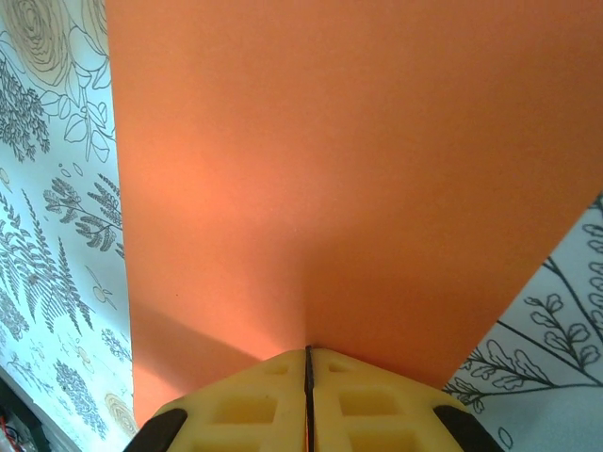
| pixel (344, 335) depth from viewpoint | 0.08 m. |
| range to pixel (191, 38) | 0.08 m. |
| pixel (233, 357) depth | 0.11 m. |
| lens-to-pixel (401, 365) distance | 0.08 m. |
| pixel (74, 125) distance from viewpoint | 0.12 m. |
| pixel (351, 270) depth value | 0.08 m. |
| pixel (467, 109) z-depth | 0.05 m. |
